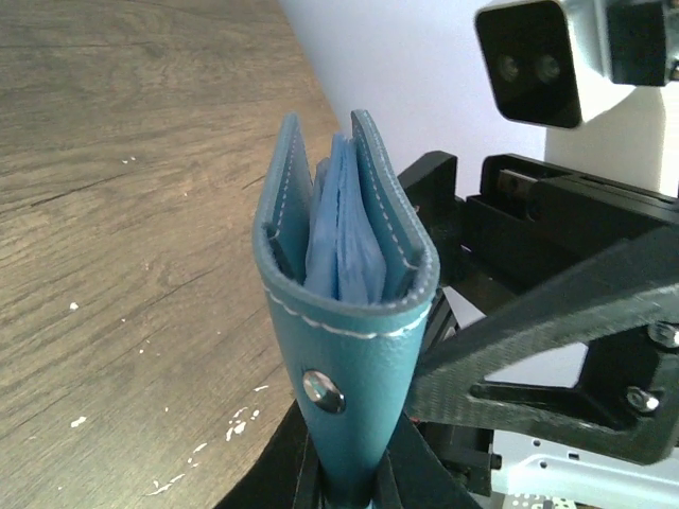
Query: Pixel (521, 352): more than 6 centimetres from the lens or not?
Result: Yep.
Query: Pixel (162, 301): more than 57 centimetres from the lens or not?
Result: Nope.
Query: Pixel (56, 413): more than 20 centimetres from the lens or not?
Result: Yep.
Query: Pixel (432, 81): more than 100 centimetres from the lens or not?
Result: Nope.
